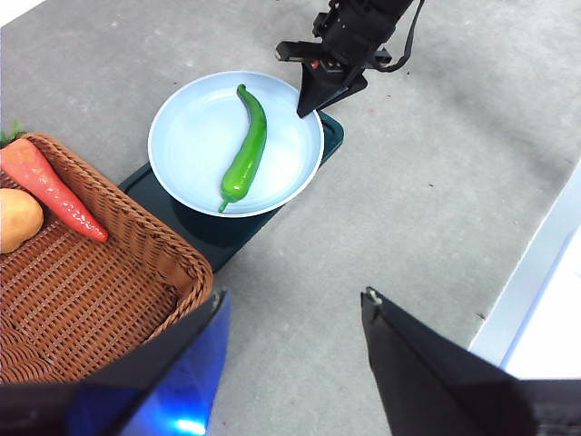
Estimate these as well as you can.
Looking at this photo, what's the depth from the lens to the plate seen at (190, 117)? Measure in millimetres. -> About 495 mm.
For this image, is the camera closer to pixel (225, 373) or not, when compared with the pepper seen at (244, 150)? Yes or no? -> yes
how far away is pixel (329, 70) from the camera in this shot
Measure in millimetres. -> It's about 428 mm away.
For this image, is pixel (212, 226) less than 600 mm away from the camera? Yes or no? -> yes
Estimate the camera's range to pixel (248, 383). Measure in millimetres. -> Its depth is about 398 mm.
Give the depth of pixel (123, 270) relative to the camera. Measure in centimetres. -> Roughly 43.4 cm from the viewpoint.
